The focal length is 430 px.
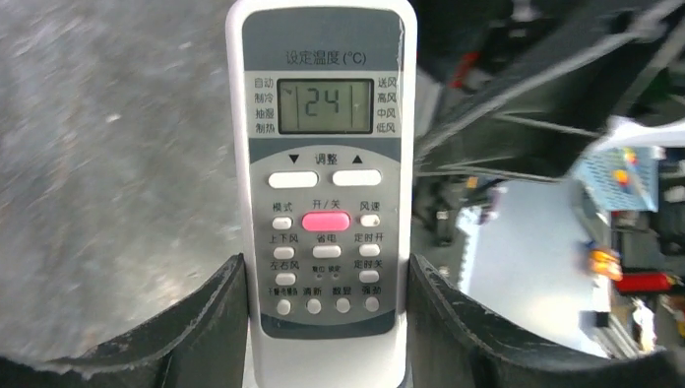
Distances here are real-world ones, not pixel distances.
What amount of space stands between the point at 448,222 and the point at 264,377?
1.083ft

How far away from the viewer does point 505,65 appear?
21.4 centimetres

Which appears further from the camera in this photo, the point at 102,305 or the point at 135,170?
the point at 135,170

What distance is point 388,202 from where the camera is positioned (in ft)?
0.422

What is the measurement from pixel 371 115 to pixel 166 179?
0.547 ft

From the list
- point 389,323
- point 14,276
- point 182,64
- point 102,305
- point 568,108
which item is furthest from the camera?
point 182,64

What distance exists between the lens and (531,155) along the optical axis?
0.571 feet

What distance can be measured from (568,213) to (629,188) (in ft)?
0.607

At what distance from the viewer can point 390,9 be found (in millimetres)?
118

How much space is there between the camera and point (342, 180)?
0.412ft

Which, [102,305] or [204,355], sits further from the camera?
[102,305]

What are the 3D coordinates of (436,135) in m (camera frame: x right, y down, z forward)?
(0.031, -0.019, 0.143)

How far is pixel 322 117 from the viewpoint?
0.122 meters

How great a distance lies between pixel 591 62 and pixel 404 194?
92mm

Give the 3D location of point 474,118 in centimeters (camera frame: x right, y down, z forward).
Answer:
(4.4, -2.5, 14.4)

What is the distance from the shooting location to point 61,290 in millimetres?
199

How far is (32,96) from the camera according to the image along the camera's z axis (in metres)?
0.208

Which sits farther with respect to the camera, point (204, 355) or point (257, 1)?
point (257, 1)

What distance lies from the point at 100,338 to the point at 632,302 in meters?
3.418

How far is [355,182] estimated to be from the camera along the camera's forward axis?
4.97 inches

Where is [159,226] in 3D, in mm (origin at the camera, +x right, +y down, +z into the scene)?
(-104, 18, 239)

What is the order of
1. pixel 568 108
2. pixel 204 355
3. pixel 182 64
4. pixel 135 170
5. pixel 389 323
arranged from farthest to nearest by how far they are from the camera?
pixel 182 64
pixel 135 170
pixel 568 108
pixel 389 323
pixel 204 355

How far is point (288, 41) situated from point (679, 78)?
0.157 metres
